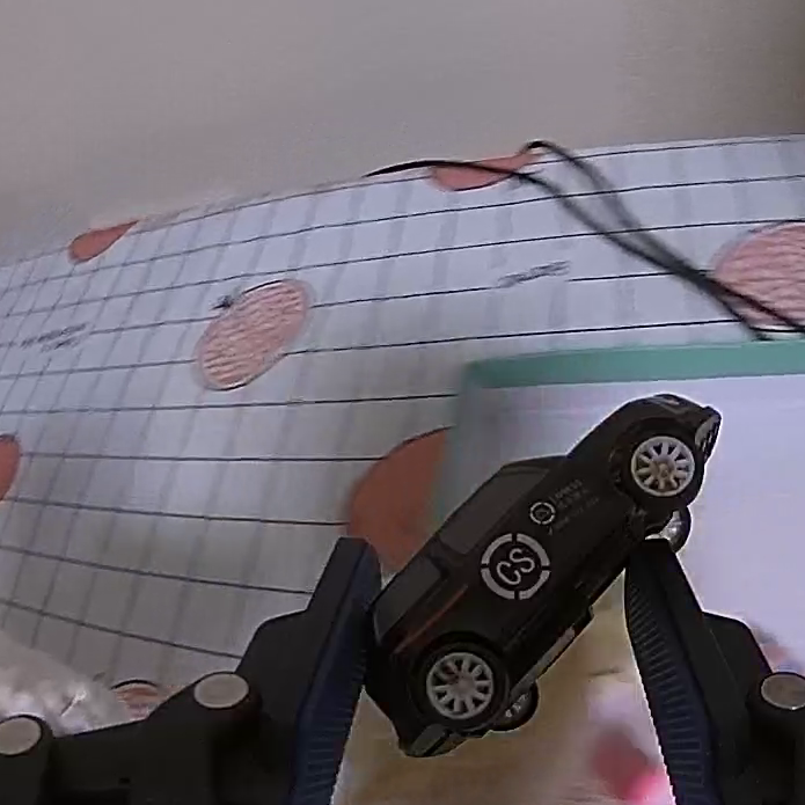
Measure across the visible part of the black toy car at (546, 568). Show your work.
Real size ~ 2.6 cm
Opposite edges: (467, 500), (590, 607)
Apparent size = sqrt((590 - 467)**2 + (607 - 500)**2) = 163 px
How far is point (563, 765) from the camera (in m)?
0.155
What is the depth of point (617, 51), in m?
0.389
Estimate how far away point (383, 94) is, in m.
0.438
